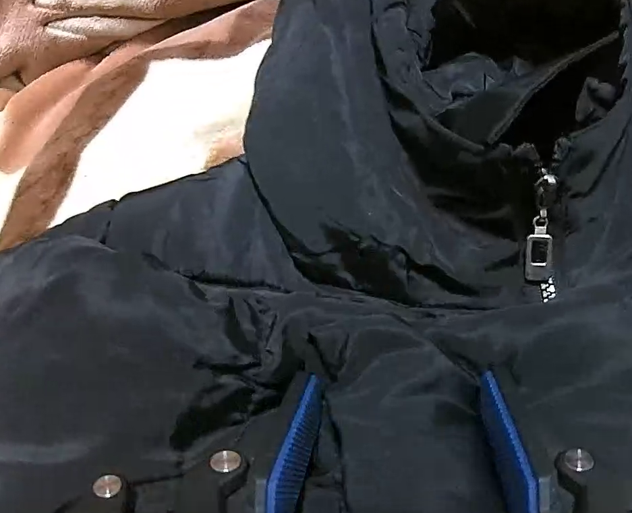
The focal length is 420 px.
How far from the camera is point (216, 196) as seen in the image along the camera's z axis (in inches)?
6.30

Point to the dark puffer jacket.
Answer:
(376, 323)

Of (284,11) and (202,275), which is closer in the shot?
(202,275)

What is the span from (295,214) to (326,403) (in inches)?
2.62

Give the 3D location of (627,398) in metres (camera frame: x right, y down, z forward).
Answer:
(0.089, 0.041, 0.090)

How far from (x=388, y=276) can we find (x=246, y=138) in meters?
0.087

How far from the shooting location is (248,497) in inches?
2.63

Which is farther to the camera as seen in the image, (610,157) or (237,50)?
(237,50)

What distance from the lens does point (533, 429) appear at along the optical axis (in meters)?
0.075

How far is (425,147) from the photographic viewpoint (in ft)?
0.466

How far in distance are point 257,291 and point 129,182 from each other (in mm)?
130

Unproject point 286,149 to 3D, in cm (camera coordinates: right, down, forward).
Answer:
(-1.2, -4.0, 15.4)

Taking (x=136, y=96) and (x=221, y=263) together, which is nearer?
(x=221, y=263)

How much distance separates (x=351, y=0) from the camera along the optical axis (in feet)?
0.544

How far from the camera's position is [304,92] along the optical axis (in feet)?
0.523

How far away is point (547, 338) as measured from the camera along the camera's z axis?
0.106m

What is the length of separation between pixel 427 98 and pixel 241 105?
135 mm

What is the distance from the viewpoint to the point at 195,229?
15.2cm
